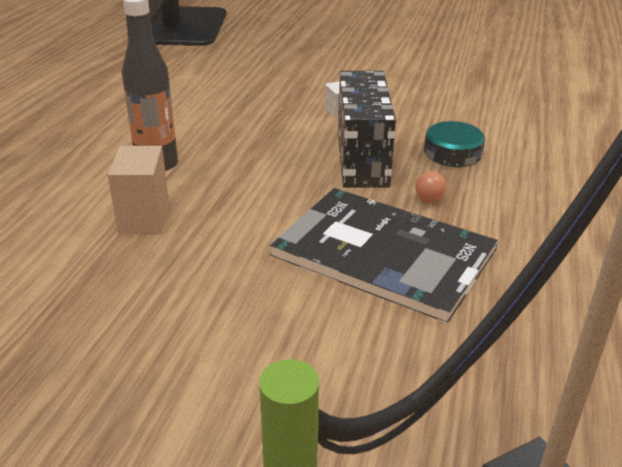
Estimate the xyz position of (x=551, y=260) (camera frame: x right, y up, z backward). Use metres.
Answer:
(0.133, -0.015, -0.390)

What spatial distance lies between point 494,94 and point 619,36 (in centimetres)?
44.1

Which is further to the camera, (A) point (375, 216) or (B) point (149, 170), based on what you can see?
(A) point (375, 216)

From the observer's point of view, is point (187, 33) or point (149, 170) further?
point (187, 33)

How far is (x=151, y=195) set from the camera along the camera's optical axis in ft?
2.71

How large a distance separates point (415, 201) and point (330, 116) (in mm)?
276

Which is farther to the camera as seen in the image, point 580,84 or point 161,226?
point 580,84

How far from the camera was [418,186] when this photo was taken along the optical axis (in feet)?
2.98

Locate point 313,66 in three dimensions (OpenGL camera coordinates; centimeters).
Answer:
(0.4, 30.9, -130.6)

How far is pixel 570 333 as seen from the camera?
2.367 ft

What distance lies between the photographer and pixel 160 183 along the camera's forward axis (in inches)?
33.75

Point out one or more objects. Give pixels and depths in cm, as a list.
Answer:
- monitor (185, 23): 146.5 cm

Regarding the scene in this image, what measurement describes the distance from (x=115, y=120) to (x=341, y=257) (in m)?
0.51

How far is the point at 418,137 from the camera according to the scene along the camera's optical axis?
3.527 ft

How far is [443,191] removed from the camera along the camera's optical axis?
90.6 cm

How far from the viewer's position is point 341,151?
38.54 inches

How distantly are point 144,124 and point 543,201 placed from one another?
1.766 ft

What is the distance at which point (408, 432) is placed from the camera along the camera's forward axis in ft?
2.02
